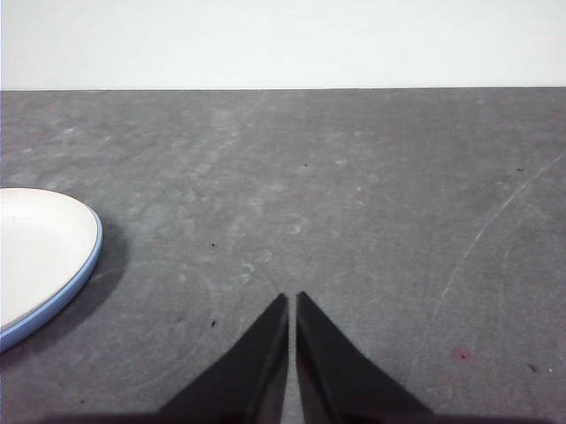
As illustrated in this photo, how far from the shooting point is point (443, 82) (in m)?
0.680

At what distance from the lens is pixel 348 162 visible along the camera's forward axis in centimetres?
46.8

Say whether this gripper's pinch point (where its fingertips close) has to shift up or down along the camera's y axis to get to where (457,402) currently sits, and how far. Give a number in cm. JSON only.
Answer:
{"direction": "down", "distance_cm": 7.5}

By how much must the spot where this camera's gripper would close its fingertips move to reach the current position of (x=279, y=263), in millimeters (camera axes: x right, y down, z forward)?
(-9, 13, 200)

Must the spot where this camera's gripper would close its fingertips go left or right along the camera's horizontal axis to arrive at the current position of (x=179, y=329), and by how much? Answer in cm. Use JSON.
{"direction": "left", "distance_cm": 7.5}

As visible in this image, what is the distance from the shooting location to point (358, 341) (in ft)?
0.838

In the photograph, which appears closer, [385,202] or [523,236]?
[523,236]

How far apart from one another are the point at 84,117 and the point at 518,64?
0.707m

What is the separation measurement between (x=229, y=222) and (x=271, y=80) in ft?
1.398

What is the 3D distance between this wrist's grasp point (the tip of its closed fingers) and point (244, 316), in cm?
16.3

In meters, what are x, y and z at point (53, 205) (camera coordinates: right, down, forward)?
(-0.217, -0.005, 0.367)

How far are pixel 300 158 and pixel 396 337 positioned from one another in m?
0.276

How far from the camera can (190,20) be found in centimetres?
68.7

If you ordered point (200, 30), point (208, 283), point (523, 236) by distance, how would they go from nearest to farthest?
1. point (208, 283)
2. point (523, 236)
3. point (200, 30)

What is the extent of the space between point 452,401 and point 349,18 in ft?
1.959

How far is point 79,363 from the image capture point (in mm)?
251

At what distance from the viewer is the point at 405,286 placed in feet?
0.967

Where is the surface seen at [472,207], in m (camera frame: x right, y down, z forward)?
(0.171, -0.003, 0.376)

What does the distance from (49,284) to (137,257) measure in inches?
2.59

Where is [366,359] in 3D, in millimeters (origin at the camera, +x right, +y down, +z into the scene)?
(16, 31, 83)

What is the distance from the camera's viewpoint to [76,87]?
2.595 ft

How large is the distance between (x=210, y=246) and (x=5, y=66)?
0.735m

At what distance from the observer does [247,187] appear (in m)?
0.431

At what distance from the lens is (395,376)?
23.3 cm

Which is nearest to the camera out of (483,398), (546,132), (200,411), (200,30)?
(200,411)

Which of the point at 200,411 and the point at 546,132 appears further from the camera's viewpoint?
the point at 546,132

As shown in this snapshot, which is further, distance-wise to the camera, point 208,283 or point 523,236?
point 523,236
